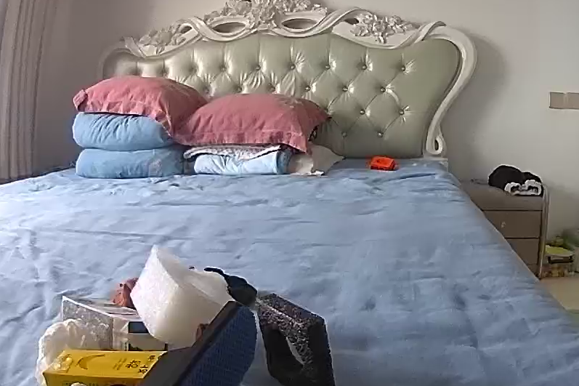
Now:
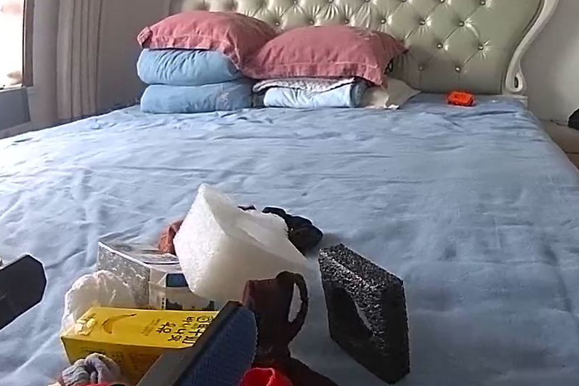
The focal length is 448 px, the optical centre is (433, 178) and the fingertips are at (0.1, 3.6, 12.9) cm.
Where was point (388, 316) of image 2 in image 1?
[315, 349]
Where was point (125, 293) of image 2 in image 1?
[91, 339]
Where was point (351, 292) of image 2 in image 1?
[284, 331]
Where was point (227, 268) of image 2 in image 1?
[181, 316]
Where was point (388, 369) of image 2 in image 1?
out of view
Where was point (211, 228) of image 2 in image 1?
[166, 282]
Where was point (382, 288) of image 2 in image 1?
[308, 324]
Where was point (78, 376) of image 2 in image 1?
out of view
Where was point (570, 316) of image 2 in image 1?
[476, 350]
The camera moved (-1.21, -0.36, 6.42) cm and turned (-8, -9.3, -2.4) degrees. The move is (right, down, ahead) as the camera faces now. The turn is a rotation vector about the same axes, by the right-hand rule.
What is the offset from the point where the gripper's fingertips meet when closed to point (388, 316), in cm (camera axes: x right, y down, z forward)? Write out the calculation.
In image 1: (315, 349)
Lens distortion: too large to triangulate
Estimated depth ≈ 22.9 cm
Right of the camera ≈ -2.4 cm
Down from the camera ≈ 7.3 cm
Offset = (right, down, depth) - fingertips = (-2.4, 7.3, 22.9) - (0.1, 3.6, 12.9) = (-2.5, 3.7, 10.0) cm
Between the fingers? no
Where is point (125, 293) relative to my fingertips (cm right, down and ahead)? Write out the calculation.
In image 1: (91, 339)
Lens distortion: too large to triangulate
Estimated depth ≈ 25.2 cm
Right of the camera ≈ -21.6 cm
Down from the camera ≈ 8.1 cm
Offset = (right, down, depth) - fingertips = (-21.6, 8.1, 25.2) - (0.1, 3.6, 12.9) = (-21.7, 4.5, 12.3) cm
Between the fingers? no
